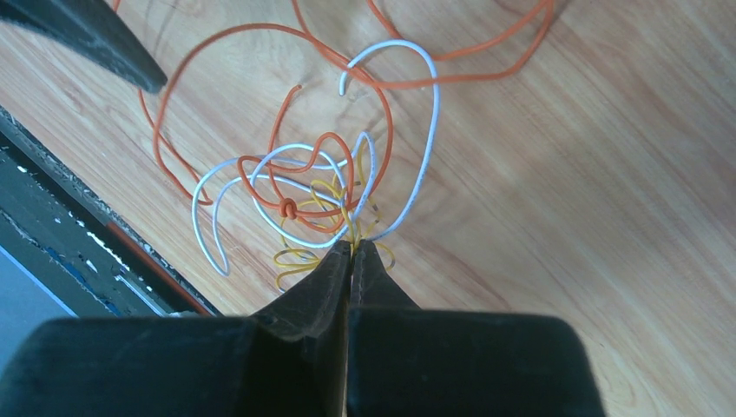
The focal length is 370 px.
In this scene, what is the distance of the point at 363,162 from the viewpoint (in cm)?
16.7

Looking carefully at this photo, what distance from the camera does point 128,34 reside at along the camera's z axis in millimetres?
98

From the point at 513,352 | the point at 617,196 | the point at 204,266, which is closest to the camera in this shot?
the point at 513,352

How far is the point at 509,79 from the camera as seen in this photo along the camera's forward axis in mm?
131

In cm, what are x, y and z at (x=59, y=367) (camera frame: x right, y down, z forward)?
(-2.6, 1.4, 3.1)

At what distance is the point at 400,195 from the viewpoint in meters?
0.168

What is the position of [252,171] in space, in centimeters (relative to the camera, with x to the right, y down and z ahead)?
(-5.8, -1.8, 19.3)

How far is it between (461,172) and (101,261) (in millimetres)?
288

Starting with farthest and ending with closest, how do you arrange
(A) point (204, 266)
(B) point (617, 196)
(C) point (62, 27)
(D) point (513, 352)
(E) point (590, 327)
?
(A) point (204, 266), (E) point (590, 327), (B) point (617, 196), (C) point (62, 27), (D) point (513, 352)

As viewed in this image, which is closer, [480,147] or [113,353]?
[113,353]

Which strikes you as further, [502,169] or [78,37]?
[502,169]

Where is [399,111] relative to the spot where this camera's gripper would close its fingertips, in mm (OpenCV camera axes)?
(20, -56, 2)

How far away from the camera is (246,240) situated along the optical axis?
21.9 centimetres

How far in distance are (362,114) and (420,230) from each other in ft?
0.192

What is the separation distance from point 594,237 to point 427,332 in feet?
0.454

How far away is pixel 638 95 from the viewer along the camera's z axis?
119mm

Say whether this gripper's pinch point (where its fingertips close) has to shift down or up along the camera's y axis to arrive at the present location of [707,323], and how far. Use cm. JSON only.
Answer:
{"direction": "down", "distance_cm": 2.7}

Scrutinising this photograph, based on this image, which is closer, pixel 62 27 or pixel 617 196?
pixel 62 27

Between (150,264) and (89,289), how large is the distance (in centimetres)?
8.4

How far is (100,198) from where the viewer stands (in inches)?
10.30

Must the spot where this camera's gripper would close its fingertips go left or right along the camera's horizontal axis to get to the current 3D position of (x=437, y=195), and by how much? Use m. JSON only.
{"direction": "right", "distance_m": 0.038}

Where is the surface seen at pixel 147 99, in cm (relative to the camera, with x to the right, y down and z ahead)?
(-11.7, -5.8, 20.0)

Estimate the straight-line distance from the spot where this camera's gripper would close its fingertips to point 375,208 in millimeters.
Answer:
32

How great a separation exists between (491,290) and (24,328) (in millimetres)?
503

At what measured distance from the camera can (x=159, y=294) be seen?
0.283 metres

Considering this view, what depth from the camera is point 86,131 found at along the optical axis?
0.760 feet

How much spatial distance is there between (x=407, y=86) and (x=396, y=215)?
0.191ft
